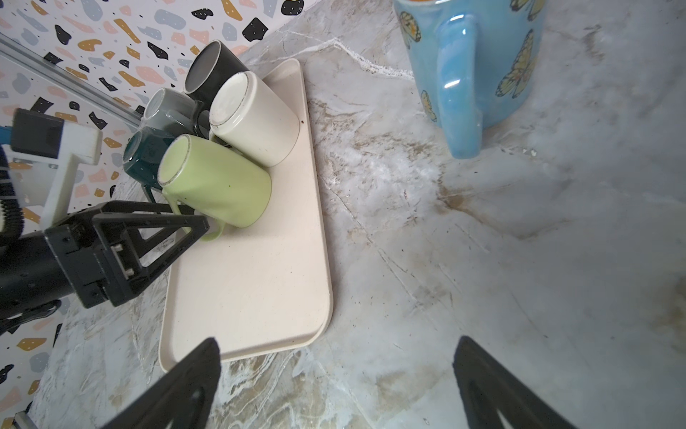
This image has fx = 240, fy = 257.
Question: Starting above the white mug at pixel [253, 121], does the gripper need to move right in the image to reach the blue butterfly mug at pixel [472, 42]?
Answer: yes

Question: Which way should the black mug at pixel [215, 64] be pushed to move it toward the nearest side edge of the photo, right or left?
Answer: left

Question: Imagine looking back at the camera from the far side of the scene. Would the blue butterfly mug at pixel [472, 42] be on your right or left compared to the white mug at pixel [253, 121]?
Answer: left

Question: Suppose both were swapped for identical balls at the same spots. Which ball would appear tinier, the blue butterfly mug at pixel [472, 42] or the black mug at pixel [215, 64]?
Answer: the black mug

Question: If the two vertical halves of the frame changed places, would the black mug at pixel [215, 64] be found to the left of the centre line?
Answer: no

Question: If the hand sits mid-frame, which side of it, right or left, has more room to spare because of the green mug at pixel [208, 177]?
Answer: right

